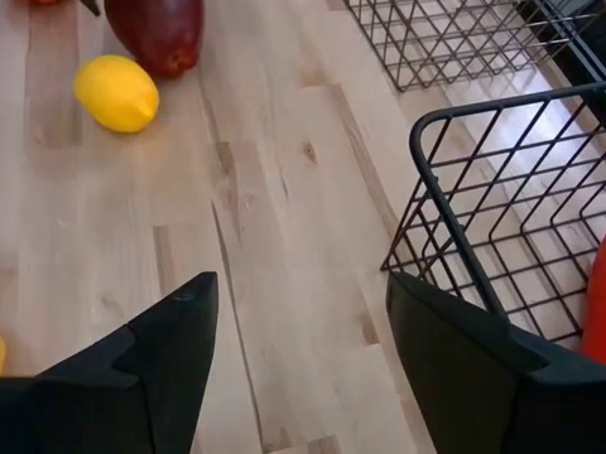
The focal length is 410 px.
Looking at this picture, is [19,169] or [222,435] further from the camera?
[19,169]

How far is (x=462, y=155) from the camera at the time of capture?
1.157 ft

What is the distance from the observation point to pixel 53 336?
0.786 ft

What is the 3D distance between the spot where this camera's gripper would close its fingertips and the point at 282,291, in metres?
0.17

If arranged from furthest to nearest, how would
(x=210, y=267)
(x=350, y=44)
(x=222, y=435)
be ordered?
1. (x=350, y=44)
2. (x=210, y=267)
3. (x=222, y=435)

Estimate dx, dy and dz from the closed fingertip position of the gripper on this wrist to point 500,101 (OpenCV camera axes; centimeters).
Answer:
(9.2, -7.9, 9.5)

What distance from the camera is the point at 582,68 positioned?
399 millimetres

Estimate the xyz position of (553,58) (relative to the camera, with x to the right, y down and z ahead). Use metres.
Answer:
(0.250, -0.169, 0.426)

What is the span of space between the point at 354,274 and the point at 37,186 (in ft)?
0.77

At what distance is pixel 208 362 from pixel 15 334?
21.1 centimetres

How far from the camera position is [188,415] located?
3.14 inches

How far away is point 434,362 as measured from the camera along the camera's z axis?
8.5 cm

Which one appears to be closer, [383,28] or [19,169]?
[19,169]

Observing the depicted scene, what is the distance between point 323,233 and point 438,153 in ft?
0.42

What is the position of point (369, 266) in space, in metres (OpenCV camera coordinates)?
(0.046, 0.028, 0.293)

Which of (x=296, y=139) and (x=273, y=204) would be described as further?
(x=296, y=139)

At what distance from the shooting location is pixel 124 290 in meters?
0.26

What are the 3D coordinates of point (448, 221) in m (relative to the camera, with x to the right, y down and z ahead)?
(0.058, -0.002, 0.170)

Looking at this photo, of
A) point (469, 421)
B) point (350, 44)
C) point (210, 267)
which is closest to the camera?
point (469, 421)

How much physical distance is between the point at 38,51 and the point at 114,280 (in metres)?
0.23

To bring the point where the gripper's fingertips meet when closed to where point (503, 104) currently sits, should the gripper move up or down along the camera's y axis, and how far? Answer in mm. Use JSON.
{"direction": "up", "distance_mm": 78}

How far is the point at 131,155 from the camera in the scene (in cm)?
30.5

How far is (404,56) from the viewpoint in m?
0.40

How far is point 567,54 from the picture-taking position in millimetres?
414

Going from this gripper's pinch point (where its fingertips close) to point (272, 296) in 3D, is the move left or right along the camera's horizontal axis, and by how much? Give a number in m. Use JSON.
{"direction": "left", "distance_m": 0.024}

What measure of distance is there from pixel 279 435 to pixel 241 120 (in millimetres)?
233
